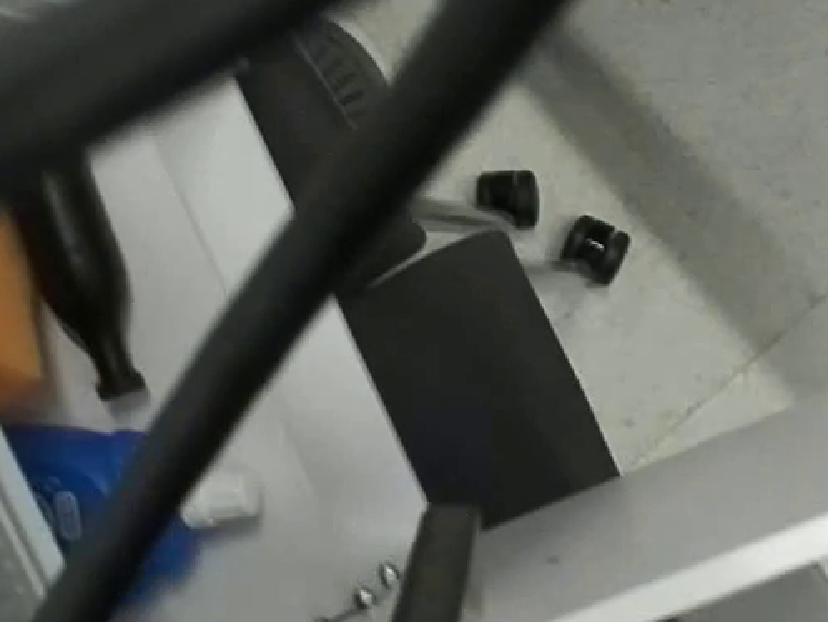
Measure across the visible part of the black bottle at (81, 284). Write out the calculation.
Real size ≈ 3.0 cm
Edges: (43, 298), (123, 270)
Apparent size = sqrt((123 - 43)^2 + (298 - 270)^2) = 85 px
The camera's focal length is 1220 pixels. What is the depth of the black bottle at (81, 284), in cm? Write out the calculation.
Distance = focal length * real size / apparent size = 1220 * 3.0 / 85 = 43.1 cm
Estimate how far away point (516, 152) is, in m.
1.09
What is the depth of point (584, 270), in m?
1.08
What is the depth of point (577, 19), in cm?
106.9
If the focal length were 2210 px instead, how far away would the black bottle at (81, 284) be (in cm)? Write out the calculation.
Distance = focal length * real size / apparent size = 2210 * 3.0 / 85 = 78.0 cm
